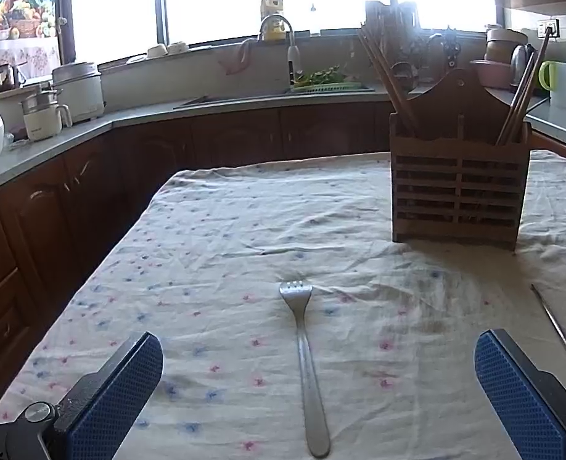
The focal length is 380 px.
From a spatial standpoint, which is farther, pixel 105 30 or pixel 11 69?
pixel 105 30

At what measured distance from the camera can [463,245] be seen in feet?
1.243

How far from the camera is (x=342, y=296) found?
0.326 meters

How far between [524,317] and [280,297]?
213mm

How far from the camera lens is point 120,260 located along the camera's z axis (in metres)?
0.424

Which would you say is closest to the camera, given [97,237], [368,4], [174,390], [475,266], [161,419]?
[161,419]

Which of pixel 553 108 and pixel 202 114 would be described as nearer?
pixel 553 108

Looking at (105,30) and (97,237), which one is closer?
(97,237)

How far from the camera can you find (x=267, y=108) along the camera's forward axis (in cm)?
137.3

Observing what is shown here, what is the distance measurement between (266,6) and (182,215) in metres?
1.620

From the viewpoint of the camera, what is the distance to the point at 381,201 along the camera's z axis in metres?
0.506

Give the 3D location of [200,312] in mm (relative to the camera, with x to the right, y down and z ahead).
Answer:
(-72, 72, 323)

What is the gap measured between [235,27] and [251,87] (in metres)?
0.432

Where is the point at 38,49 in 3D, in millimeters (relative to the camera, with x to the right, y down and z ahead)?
(-1454, -1032, 1703)

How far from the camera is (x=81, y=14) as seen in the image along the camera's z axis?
1894mm

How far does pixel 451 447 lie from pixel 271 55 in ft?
6.180

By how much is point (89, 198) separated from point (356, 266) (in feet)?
4.073

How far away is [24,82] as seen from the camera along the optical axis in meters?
1.522

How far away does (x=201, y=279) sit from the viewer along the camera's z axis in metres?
0.374

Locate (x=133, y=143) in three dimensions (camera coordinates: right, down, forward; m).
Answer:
(-0.624, -0.351, 1.469)

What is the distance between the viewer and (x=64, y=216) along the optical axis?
114.9cm

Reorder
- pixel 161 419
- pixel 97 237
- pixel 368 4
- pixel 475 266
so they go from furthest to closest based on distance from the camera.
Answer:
1. pixel 368 4
2. pixel 97 237
3. pixel 475 266
4. pixel 161 419

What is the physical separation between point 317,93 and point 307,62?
47.1cm
